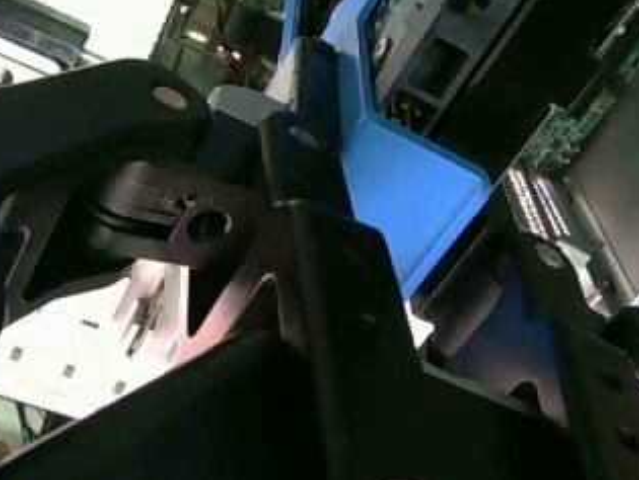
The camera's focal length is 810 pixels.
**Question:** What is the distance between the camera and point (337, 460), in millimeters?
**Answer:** 68 mm or so.

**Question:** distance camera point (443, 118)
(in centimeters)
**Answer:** I'd estimate 13.4 cm.

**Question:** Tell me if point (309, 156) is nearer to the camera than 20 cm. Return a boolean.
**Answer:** True

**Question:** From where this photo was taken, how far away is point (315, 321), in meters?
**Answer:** Its depth is about 0.081 m.

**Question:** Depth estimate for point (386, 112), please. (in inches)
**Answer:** About 5.3 in.

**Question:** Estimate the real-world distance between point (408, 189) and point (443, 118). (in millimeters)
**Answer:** That's roughly 15 mm.

